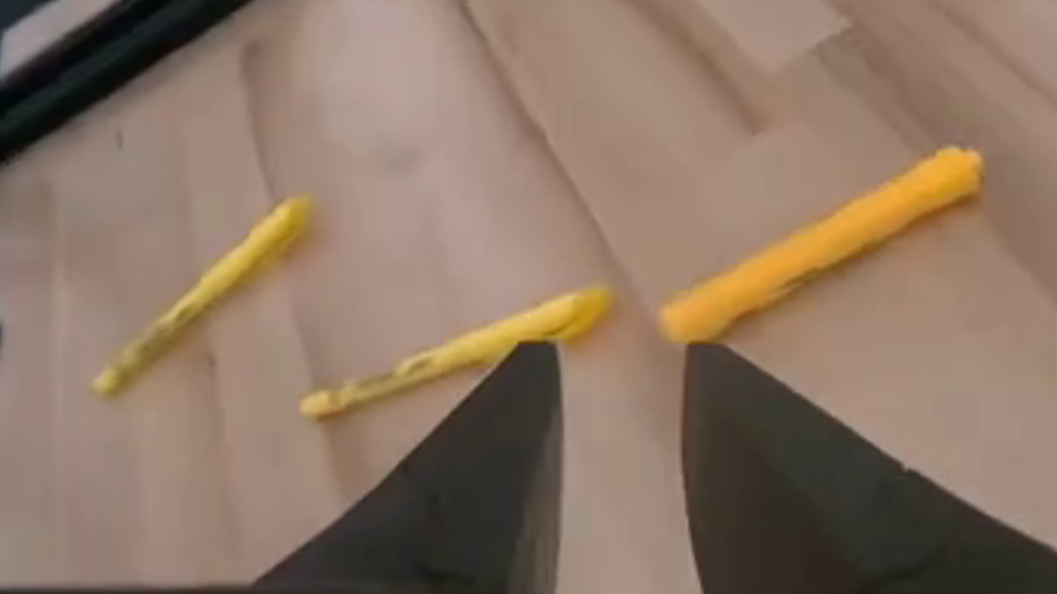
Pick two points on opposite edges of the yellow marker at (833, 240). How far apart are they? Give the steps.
Actual span ≈ 12.1 cm
Edges: (665, 333), (980, 160)
Span in the image = sqrt((980 - 665)^2 + (333 - 160)^2) = 359 px
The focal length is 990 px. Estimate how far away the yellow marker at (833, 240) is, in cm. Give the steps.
Depth = focal length * actual span / span in the image = 990 * 12.1 / 359 = 33.4 cm
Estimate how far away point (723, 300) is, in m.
0.339
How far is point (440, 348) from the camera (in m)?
0.390
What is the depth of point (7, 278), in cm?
57.0
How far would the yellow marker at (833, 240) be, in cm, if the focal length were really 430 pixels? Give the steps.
Depth = focal length * actual span / span in the image = 430 * 12.1 / 359 = 14.5 cm
